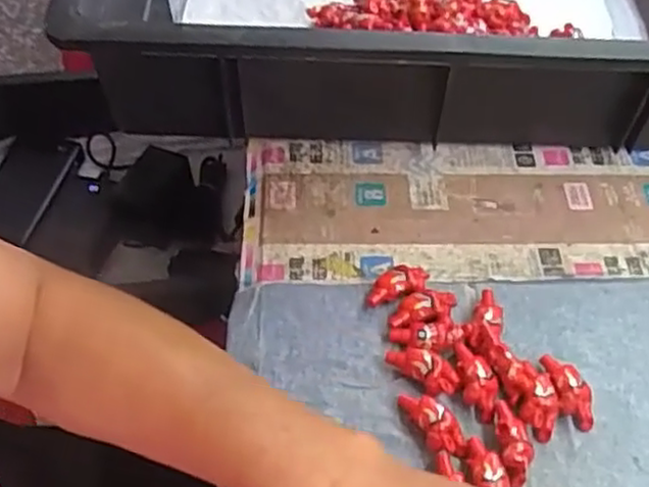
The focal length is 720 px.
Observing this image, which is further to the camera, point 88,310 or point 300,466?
point 88,310

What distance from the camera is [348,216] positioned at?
1.469 ft

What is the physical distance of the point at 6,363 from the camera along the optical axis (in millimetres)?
332

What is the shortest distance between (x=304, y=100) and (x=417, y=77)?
83 mm

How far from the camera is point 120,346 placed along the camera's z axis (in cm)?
32.5

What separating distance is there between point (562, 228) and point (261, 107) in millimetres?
207

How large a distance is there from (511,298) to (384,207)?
9.9cm

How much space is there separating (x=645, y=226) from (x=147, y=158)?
49.5cm

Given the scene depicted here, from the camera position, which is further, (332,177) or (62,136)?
(62,136)

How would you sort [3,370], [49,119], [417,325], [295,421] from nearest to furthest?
[295,421] → [3,370] → [417,325] → [49,119]

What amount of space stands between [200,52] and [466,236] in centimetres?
18.6

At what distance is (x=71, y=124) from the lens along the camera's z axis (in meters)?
0.809

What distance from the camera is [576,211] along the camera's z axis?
0.450 m

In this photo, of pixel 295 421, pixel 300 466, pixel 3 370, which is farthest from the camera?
pixel 3 370

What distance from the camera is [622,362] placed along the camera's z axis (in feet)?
1.247

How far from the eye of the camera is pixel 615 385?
372mm

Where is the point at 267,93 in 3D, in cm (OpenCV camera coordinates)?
(-3.5, -9.3, 46.2)

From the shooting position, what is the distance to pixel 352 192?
0.459m

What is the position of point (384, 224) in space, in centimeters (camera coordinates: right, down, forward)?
(3.7, -1.1, 44.4)

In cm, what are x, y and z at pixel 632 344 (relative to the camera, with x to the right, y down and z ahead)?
(17.0, 5.6, 38.9)

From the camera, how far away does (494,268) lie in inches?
16.60

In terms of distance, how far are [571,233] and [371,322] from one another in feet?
0.466

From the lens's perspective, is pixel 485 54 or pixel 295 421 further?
pixel 485 54
